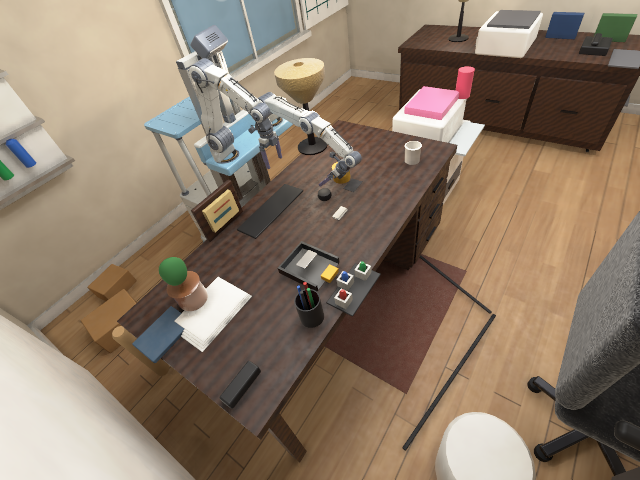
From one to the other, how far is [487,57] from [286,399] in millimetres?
3100

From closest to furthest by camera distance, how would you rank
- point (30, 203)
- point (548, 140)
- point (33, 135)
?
point (33, 135) < point (30, 203) < point (548, 140)

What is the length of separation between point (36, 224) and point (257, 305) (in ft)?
6.03

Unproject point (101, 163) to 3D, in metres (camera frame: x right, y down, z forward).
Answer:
(-1.576, -0.552, 2.495)

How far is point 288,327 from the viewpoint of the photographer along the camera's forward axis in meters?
1.40

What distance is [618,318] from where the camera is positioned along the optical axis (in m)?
0.91

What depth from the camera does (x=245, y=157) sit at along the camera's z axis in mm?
1789

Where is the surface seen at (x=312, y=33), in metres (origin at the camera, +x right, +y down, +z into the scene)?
(-0.084, -2.300, 3.851)

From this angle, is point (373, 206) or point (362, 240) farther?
point (373, 206)

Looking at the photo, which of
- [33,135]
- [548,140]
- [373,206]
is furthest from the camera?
[548,140]

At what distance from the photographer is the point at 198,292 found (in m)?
1.45

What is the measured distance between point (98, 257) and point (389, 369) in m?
2.34

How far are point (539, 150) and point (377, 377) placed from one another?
2.57 metres

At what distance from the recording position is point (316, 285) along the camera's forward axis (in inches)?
57.58

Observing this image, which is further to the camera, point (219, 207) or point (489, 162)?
point (489, 162)

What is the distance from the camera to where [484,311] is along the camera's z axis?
214.3 cm

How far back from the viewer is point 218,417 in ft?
6.34

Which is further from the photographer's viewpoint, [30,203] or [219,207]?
[30,203]

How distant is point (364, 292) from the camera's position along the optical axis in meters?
1.45

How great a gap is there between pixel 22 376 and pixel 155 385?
119.2 centimetres

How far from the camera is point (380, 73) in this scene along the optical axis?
4.48 metres

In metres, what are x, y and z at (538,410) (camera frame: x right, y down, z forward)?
(1.101, 0.859, 1.743)

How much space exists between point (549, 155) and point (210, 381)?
326.7cm
